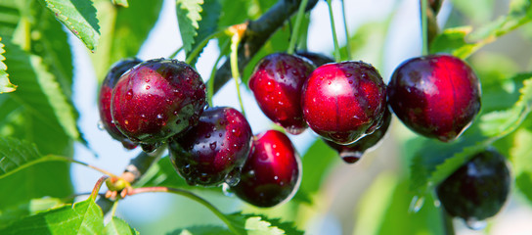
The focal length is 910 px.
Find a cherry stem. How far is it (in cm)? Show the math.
Position in the image: (236, 66)
Opposite edges: (233, 33), (243, 116)
Apparent span = √((243 - 233)² + (116 - 33)²) = 84 px
Physical span ≈ 2.4 cm
Depth = focal length · physical span / apparent span = 910 · 2.4 / 84 = 26.0 cm
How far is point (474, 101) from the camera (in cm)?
25.0
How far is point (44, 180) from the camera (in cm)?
30.4
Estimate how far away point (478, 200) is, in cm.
30.8
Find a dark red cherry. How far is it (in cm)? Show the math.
Position in the image: (157, 100)
Opposite edges: (113, 120), (201, 80)
Apparent span = √((201 - 113)² + (120 - 80)²) = 97 px
Physical span ≈ 2.5 cm
Depth = focal length · physical span / apparent span = 910 · 2.5 / 97 = 23.5 cm
